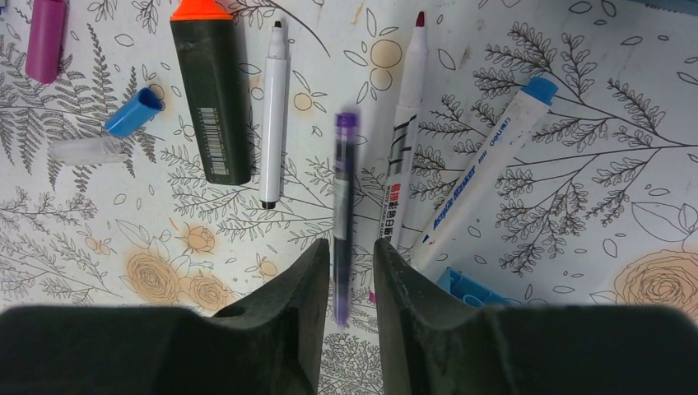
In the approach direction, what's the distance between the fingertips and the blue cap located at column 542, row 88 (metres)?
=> About 0.031 metres.
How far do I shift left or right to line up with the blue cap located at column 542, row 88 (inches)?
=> Just about 2.7 inches to the right.
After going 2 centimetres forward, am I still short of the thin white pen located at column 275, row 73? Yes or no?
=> yes
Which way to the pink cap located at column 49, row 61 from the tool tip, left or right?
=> My answer: left.
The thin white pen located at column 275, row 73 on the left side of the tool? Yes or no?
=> yes
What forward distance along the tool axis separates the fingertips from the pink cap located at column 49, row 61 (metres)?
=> Something like 0.085 metres.
